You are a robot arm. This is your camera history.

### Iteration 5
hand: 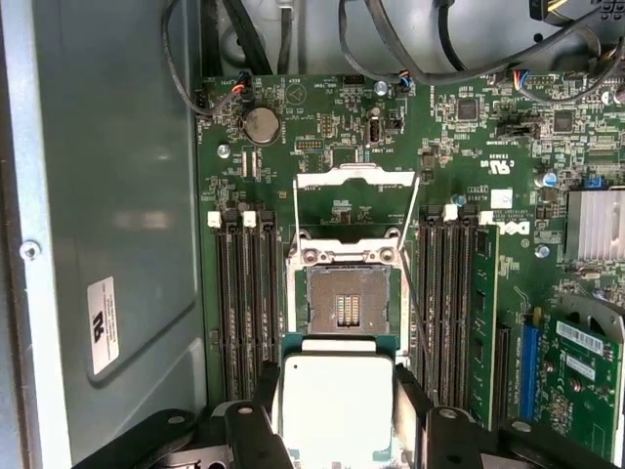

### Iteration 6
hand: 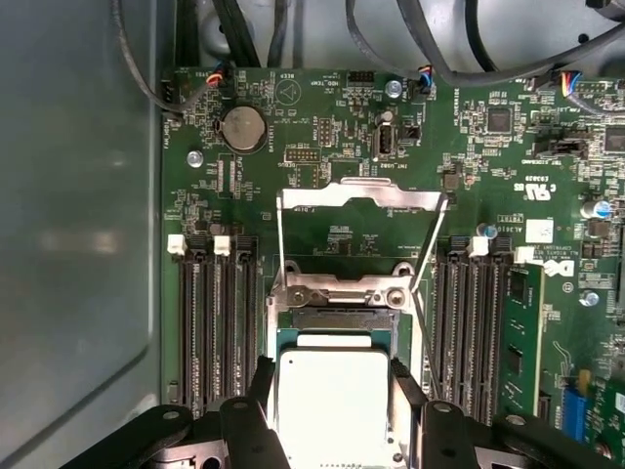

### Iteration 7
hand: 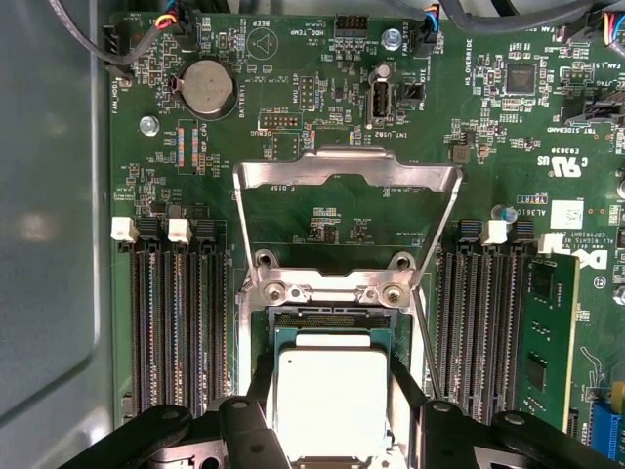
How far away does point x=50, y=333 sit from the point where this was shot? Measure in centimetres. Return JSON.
{"result_cm": 12.4}
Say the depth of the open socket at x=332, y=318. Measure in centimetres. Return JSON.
{"result_cm": 15.2}
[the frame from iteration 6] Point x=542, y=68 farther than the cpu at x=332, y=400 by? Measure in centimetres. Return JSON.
{"result_cm": 3.0}
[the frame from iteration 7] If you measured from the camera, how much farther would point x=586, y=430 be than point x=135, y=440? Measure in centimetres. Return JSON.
{"result_cm": 7.8}
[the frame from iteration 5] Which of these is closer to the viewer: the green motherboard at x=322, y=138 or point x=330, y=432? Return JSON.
{"result": "point x=330, y=432"}
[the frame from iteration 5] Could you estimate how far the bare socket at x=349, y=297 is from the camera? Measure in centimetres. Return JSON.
{"result_cm": 24.0}
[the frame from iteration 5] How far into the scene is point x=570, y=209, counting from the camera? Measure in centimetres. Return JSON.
{"result_cm": 23.3}
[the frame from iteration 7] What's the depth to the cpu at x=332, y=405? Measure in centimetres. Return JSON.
{"result_cm": 14.7}
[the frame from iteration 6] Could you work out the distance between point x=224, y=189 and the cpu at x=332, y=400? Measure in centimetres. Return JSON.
{"result_cm": 10.7}
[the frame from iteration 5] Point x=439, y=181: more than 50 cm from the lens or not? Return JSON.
{"result": false}
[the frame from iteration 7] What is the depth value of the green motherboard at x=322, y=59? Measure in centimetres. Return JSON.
{"result_cm": 15.1}
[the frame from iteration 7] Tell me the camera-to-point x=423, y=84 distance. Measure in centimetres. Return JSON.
{"result_cm": 14.3}
